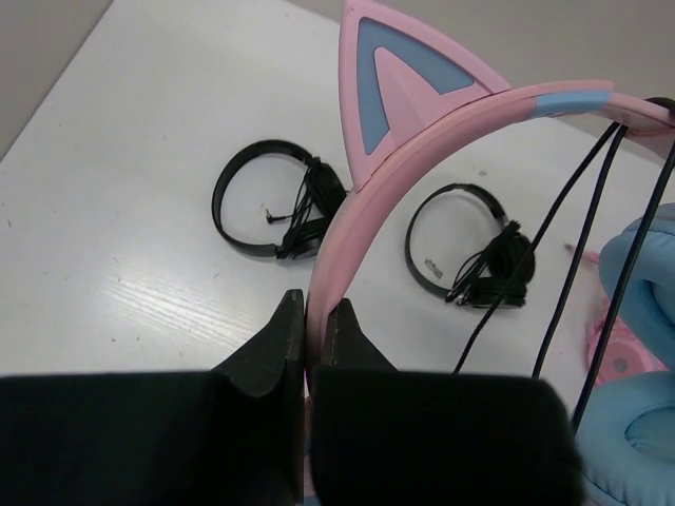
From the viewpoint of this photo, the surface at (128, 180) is 20.0 in away.
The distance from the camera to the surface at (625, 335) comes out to 19.2 in.
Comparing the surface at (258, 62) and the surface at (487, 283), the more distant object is the surface at (258, 62).
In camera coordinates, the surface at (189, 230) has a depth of 19.9 in.
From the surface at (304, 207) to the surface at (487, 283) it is 9.4 in.
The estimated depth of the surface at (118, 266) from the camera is 19.0 in.
